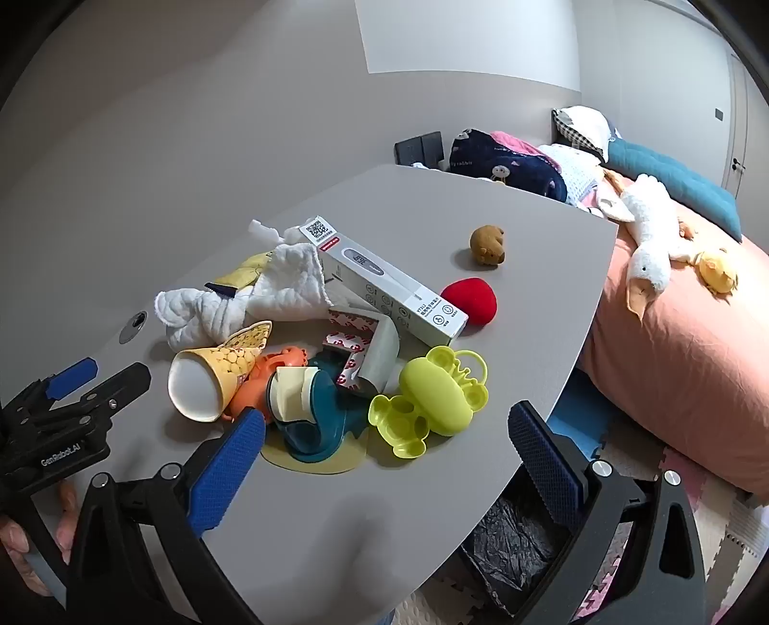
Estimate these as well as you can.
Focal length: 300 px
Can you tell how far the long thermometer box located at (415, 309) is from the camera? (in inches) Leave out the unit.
8.6
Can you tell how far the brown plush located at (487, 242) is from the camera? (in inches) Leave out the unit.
11.0
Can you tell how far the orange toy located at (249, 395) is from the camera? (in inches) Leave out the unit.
7.2
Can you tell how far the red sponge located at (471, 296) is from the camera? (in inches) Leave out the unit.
9.2
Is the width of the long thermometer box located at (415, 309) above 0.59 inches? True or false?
true
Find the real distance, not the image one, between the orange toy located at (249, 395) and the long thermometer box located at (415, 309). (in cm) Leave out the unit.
13.4
